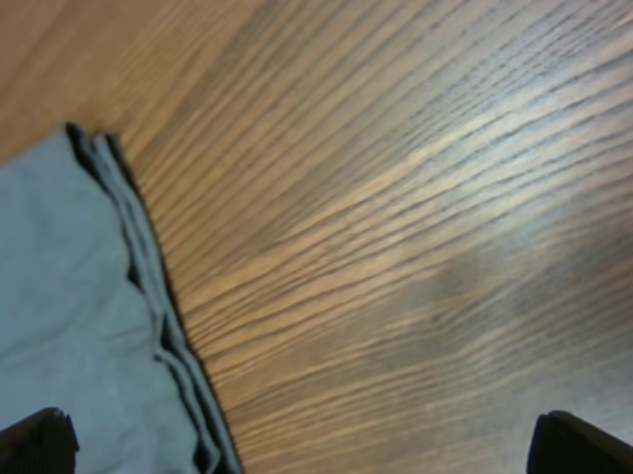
[request] Quick one: fingertip distance to the grey fabric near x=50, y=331? No need to be exact. Reply in plain English.
[reply] Straight-line range from the fingertips to the grey fabric: 33 centimeters.
